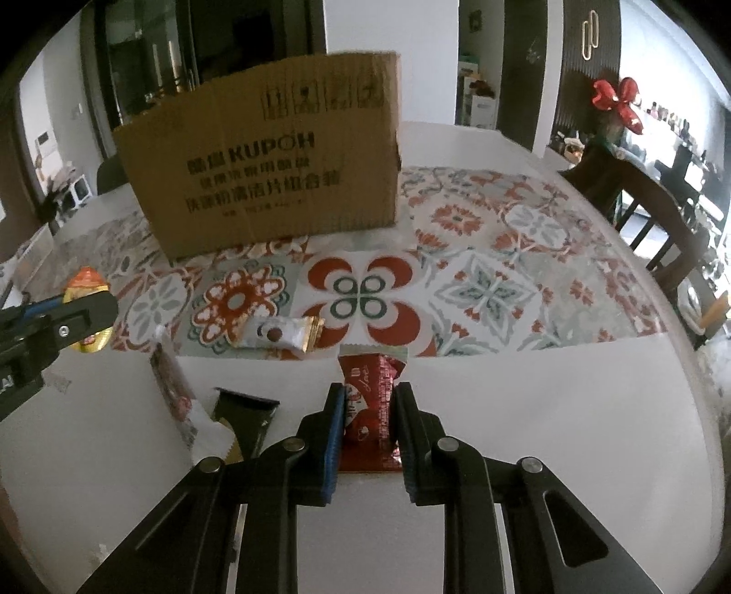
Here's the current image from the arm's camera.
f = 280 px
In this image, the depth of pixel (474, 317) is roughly 17.5 centimeters.
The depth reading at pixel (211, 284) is 20.6 centimeters.
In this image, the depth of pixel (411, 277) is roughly 20.0 centimeters.
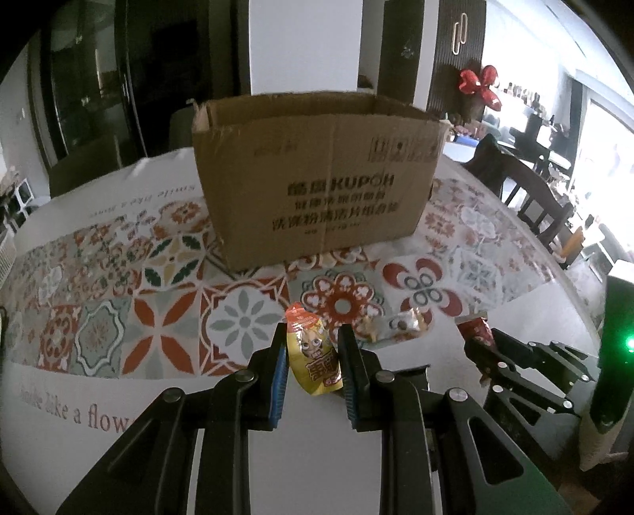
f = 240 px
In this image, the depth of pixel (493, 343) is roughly 15.9 centimeters.
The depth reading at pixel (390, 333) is 19.8 centimeters.
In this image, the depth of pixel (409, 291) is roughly 23.7 centimeters.
